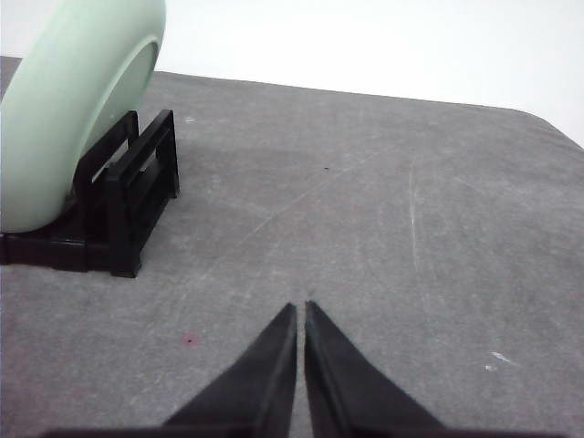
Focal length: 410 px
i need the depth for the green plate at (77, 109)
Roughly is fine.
0.21 metres
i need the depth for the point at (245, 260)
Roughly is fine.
0.31 metres
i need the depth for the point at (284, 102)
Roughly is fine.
0.62 metres
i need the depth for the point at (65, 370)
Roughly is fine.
0.22 metres
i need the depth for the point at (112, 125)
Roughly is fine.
0.30 metres
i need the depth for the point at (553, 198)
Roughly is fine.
0.45 metres
